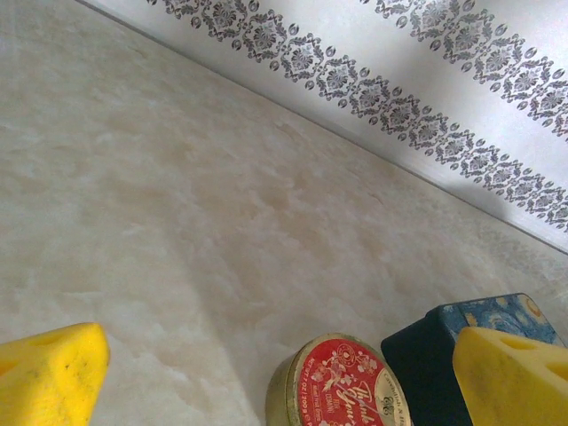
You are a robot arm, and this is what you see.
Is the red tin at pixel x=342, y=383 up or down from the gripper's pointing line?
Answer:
down
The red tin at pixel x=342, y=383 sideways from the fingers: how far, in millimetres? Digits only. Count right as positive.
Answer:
43
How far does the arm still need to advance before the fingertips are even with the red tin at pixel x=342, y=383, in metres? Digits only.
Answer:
0.097
